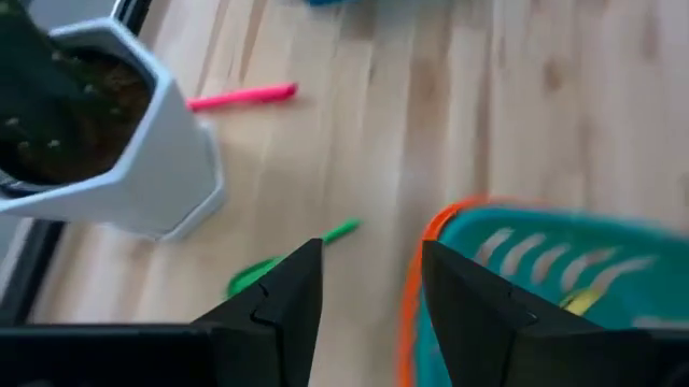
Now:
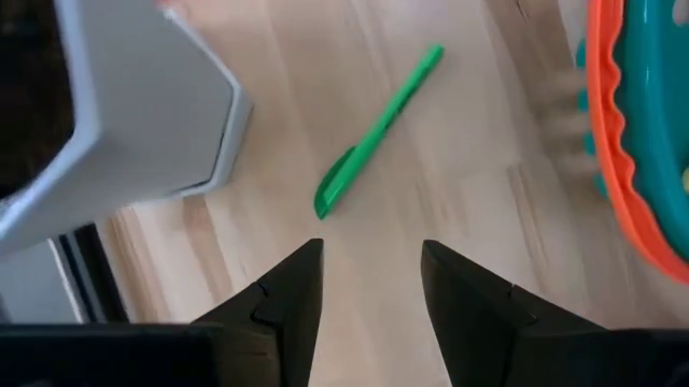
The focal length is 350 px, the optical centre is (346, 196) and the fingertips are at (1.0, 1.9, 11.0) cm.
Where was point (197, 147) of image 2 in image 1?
[172, 209]
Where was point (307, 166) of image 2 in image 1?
[239, 255]
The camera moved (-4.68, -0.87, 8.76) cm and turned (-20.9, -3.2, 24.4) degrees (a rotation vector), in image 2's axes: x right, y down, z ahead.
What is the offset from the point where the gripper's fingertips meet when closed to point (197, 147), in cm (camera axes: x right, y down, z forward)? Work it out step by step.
Same point in image 1: (172, 209)
Lens distortion: small, but the parallax is too slight for a reliable depth
Estimated depth ≈ 19.5 cm
Right of the camera = (x − centre x) × depth / focal length = (197 − 346) × 19.5 / 350 = -8.3 cm
Down from the camera = (y − centre y) × depth / focal length = (147 − 196) × 19.5 / 350 = -2.7 cm
Offset = (right, down, depth) − fingertips = (-8.3, -2.7, 19.5) − (1.0, 1.9, 11.0) = (-9.3, -4.6, 8.5) cm
Between the fingers? no
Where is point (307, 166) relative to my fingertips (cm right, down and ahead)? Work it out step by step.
Same point in image 1: (239, 255)
Lens distortion: small
Corrected for the turn = (239, 255) rotated by (20.9, 3.2, -24.4) degrees = (267, 164)
Parallax in x = 267 − 307 = -40 px
Pixels from centre = 267 − 346 = -79 px
Depth = (focal length × move right − pixels from centre × move ahead) / parallax = (350 × (-4.68) − (-79) × 8.76) / (-40) = (-1638 − (-692.04)) / (-40) = -945.96 / (-40) = 23.6 cm
Right of the camera = (x − centre x) × depth / focal length = (307 − 346) × 23.6 / 350 = -2.6 cm
Down from the camera = (y − centre y) × depth / focal length = (166 − 196) × 23.6 / 350 = -2.0 cm
Offset = (right, down, depth) − fingertips = (-2.6, -2.0, 23.6) − (1.0, 1.9, 11.0) = (-3.6, -3.9, 12.6) cm
Between the fingers? no
